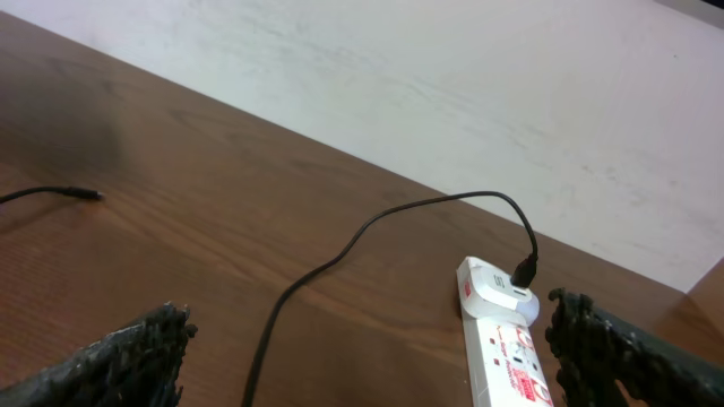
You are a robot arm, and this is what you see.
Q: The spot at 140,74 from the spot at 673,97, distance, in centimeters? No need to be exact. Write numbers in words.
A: Eighty-two centimetres.
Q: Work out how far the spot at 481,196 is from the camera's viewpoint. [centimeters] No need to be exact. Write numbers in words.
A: Sixty-one centimetres.
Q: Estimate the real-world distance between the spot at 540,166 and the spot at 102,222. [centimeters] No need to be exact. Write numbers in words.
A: Fifty-eight centimetres.
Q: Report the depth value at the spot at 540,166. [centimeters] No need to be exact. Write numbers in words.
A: Fifty-eight centimetres.
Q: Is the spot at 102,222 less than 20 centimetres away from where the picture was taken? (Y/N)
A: N.
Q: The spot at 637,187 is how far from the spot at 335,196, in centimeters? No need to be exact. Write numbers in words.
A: Forty-seven centimetres.
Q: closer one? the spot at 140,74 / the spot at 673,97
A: The spot at 673,97.
